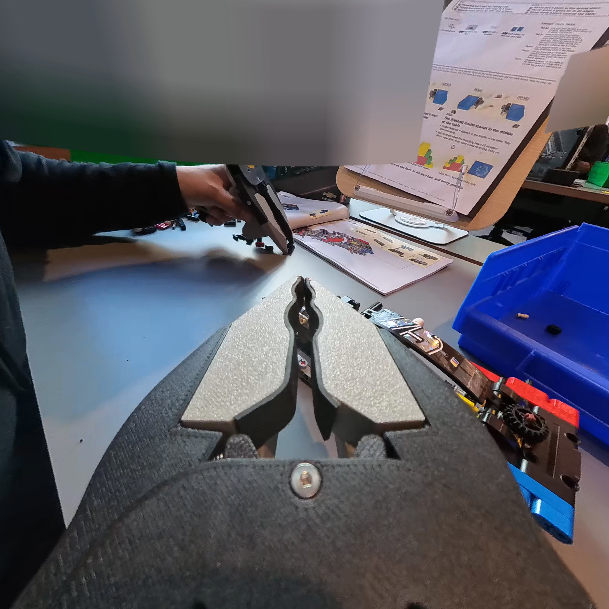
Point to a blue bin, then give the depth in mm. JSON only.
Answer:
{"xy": [544, 363], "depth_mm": 202}

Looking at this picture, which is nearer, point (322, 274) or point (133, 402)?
point (133, 402)

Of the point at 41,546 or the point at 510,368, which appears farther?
the point at 510,368

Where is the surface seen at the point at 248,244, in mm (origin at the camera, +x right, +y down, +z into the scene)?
(-95, -102, 438)

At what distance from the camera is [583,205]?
1232 mm

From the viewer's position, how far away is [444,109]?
47.9 cm

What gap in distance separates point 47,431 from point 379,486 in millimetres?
226

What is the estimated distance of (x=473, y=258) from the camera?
482 mm

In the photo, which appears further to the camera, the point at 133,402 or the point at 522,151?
the point at 522,151

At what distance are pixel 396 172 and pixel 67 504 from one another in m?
0.617

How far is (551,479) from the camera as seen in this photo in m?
0.128

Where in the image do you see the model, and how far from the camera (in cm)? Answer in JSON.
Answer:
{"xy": [494, 395], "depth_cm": 16.3}

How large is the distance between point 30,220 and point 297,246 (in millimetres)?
364

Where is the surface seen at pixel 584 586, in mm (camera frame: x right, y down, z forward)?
(145, 147, 133)

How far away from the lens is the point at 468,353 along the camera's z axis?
270 millimetres

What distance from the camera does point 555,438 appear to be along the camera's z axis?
0.484ft

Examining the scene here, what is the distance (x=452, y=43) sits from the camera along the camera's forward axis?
0.496 m

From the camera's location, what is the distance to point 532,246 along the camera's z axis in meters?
0.274

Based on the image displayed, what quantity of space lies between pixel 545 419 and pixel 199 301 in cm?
31.6
